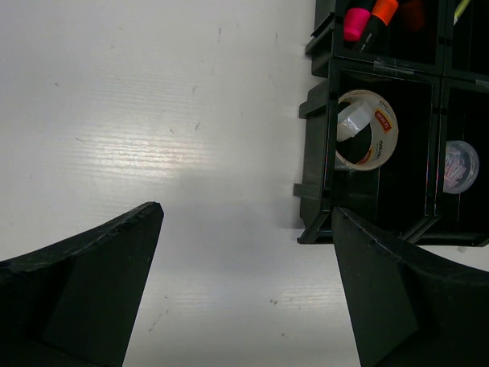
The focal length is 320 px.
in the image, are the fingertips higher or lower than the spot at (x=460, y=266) Higher.
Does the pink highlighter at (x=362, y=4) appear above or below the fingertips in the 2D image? Above.
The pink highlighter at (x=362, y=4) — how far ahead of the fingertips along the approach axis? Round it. 30cm.
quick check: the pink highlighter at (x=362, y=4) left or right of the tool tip Right.
